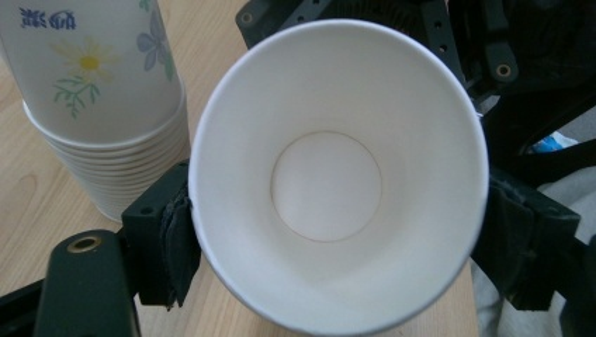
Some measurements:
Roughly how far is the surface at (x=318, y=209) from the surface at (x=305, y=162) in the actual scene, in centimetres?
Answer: 2.0 cm
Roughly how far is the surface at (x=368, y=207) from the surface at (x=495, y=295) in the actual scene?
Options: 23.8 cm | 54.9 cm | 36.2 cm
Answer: 23.8 cm
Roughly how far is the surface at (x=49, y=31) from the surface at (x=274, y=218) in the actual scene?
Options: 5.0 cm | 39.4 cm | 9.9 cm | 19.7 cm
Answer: 9.9 cm
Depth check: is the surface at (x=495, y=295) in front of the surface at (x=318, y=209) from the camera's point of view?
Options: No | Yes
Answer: No
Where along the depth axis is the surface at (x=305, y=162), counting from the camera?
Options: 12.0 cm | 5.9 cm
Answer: 12.0 cm
